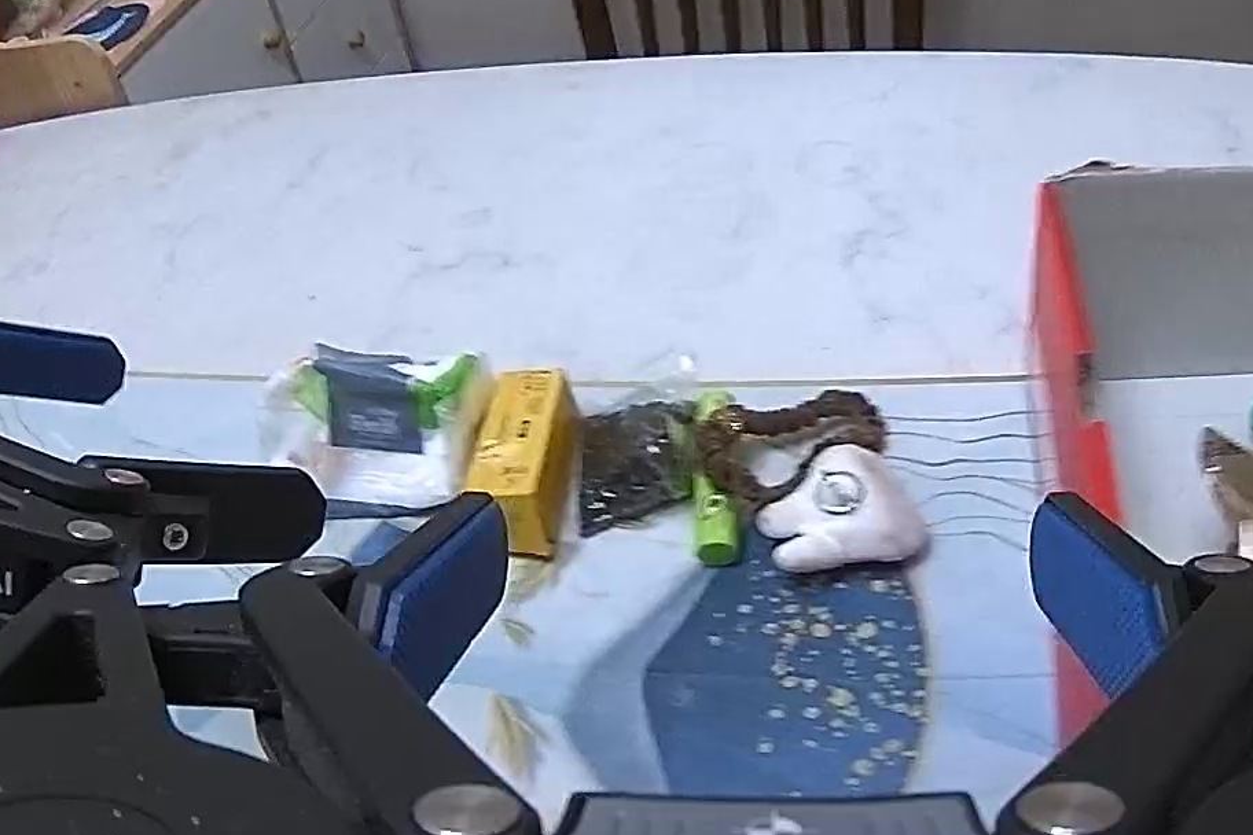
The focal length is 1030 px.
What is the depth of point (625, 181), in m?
0.59
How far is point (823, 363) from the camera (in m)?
0.47
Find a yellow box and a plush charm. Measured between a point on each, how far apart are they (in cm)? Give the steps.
Yellow box: pixel (524, 448), depth ≈ 39.9 cm
Plush charm: pixel (845, 510), depth ≈ 37.1 cm
Difference across the image ≈ 12.7 cm
Depth difference = 39.9 - 37.1 = 2.8 cm
Straight-line distance = √(difference across the image² + depth difference²) = √(12.7² + 2.8²) = 13.0 cm
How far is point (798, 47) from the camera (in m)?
1.31
